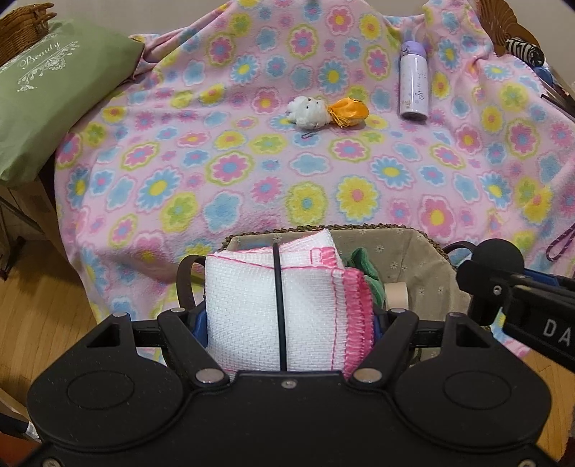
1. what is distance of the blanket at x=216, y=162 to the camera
37.6 cm
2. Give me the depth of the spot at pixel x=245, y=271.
11.0 cm
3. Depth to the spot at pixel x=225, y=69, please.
49.3 cm
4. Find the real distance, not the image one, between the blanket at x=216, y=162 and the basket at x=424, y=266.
31.4 cm
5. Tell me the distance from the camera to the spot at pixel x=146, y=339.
8.5 cm
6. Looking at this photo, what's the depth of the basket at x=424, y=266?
27.2 cm
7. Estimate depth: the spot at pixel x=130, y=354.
6.2 cm
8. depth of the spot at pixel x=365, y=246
30.2 cm
